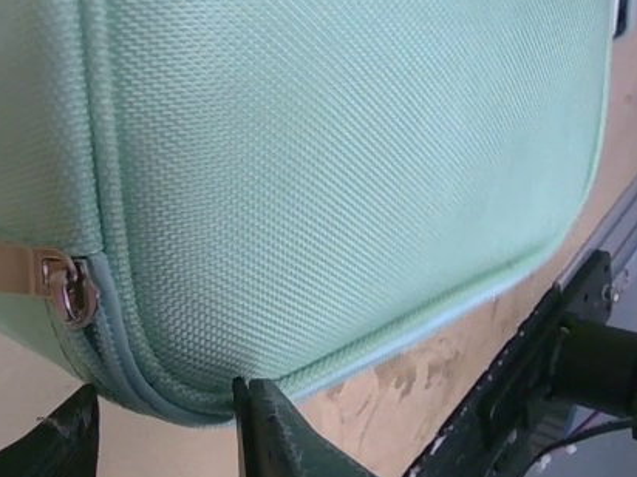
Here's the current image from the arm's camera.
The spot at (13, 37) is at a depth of eleven centimetres.
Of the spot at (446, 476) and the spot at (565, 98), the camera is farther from the spot at (446, 476).
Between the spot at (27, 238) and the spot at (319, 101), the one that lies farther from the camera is the spot at (319, 101).
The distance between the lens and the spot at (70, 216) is twelve centimetres.
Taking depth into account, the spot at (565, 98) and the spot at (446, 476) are twenty-nine centimetres apart.
